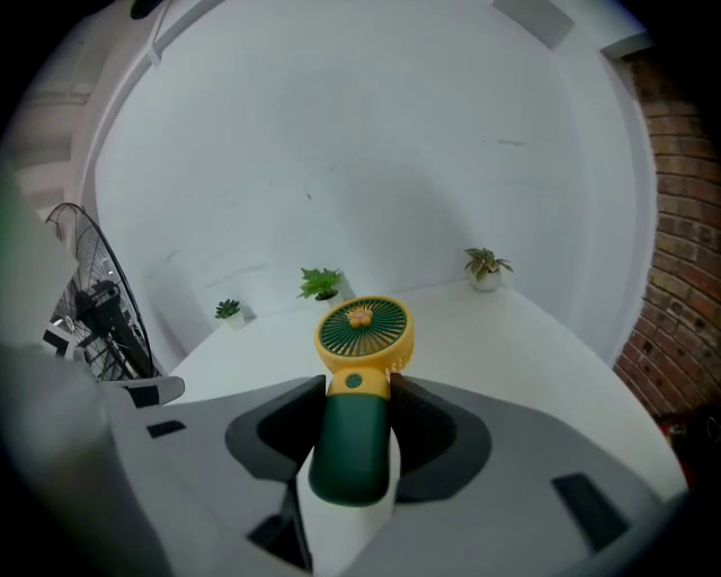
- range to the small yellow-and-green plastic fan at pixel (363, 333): 11 centimeters
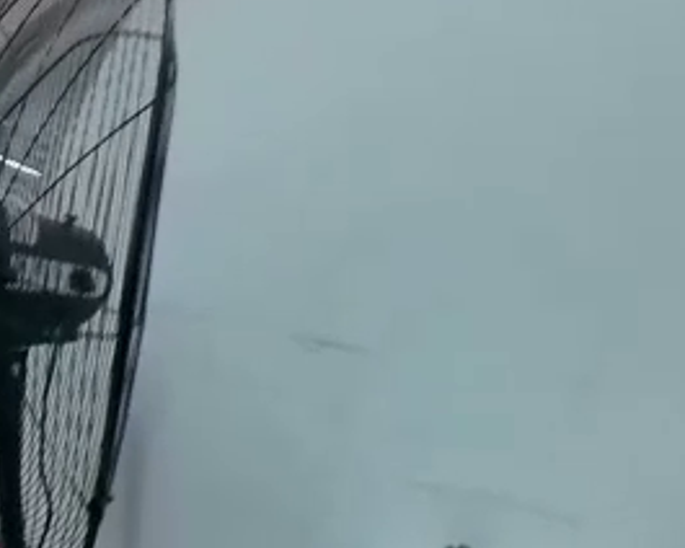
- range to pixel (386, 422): 48 centimeters
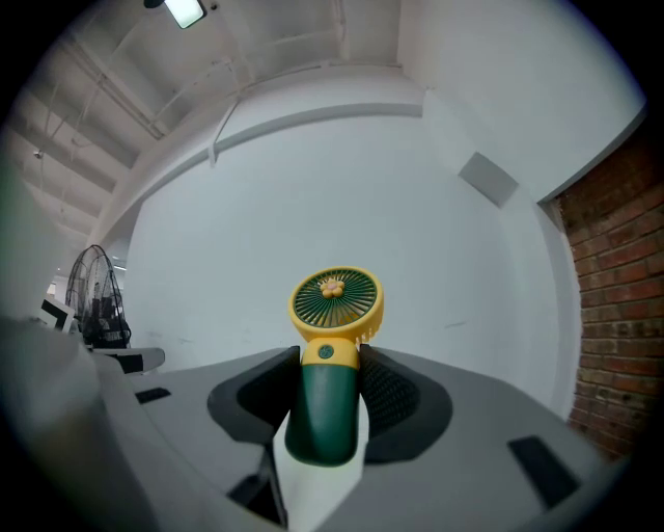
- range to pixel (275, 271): 48 centimeters
